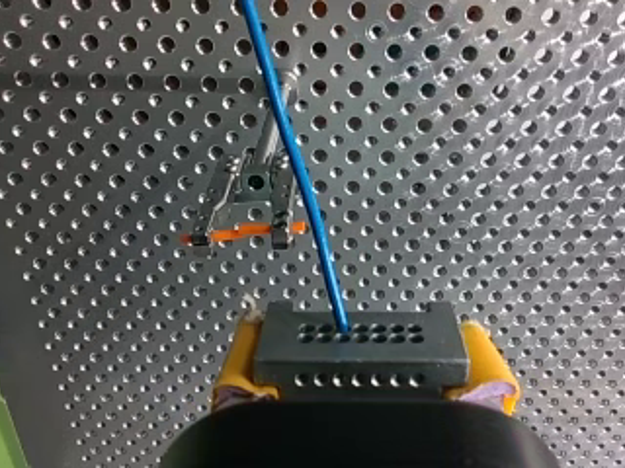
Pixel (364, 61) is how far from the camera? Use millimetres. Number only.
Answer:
318
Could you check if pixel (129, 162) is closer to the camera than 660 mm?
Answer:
Yes
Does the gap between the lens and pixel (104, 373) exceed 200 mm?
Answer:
Yes
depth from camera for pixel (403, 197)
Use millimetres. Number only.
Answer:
358
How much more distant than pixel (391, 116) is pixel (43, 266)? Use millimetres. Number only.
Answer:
65
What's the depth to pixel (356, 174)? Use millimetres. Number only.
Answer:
351
